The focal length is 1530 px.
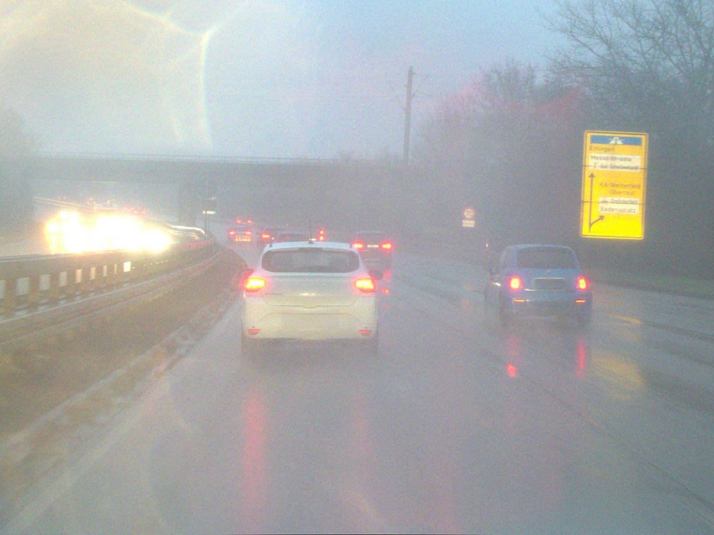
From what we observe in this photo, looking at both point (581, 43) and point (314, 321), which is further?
point (581, 43)

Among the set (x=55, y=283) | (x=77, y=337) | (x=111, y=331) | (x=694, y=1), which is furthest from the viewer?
(x=694, y=1)

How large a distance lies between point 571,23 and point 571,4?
2.50 feet

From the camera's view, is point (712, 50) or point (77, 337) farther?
point (712, 50)

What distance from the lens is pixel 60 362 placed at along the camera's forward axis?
1734 cm

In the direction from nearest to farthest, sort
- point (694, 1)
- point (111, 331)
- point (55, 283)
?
point (55, 283) → point (111, 331) → point (694, 1)

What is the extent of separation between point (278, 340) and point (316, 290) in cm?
73

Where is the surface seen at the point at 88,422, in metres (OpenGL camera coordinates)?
(-2.19, -1.26, -12.47)

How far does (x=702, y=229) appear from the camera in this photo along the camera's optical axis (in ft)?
196

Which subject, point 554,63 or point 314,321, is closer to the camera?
point 314,321

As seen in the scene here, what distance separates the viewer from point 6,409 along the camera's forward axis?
12.4 meters

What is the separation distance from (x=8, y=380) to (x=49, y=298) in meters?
2.64

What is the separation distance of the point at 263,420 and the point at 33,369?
9.54ft

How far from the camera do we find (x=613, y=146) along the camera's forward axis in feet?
198

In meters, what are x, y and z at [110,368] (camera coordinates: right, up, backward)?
(-2.69, -1.10, -16.67)

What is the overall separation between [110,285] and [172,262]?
9.92 m

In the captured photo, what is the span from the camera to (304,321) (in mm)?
17856

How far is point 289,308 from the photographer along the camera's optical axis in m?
17.8

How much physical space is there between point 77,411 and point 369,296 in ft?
19.3

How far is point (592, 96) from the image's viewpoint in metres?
60.2

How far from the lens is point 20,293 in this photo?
53.0 ft

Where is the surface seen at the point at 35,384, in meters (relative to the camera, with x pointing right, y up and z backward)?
(-3.08, -1.11, -14.61)

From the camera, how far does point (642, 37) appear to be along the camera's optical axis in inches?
2352
